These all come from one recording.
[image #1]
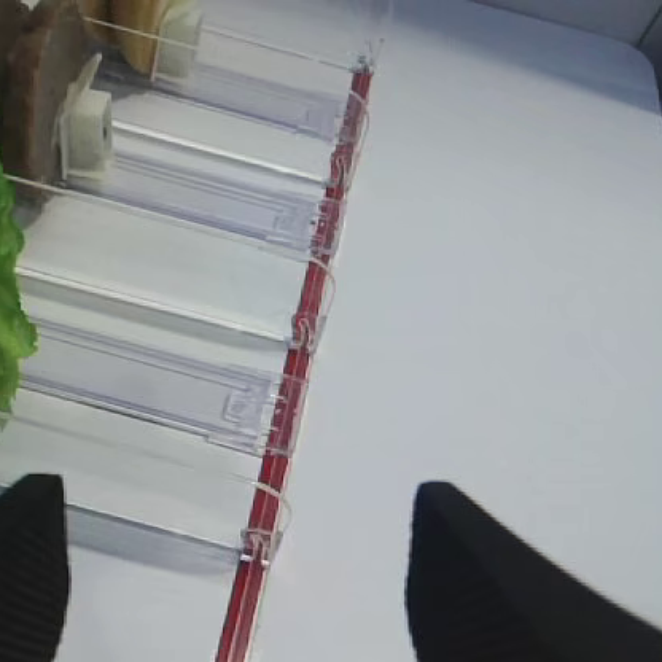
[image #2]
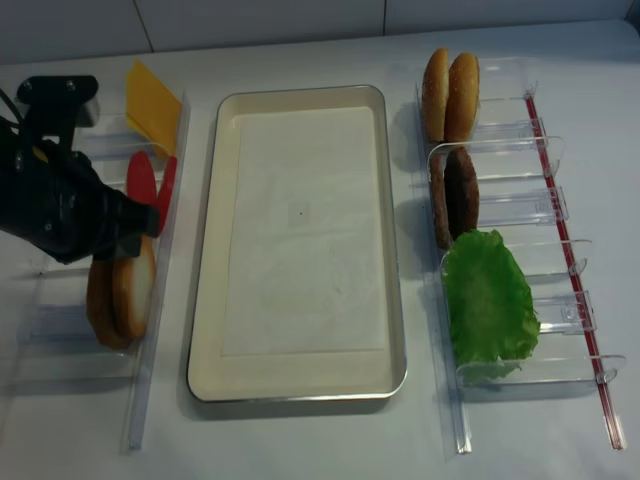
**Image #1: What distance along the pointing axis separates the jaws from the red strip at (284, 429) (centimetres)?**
19.3 cm

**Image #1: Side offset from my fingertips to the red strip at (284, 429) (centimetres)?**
right 1.6 cm

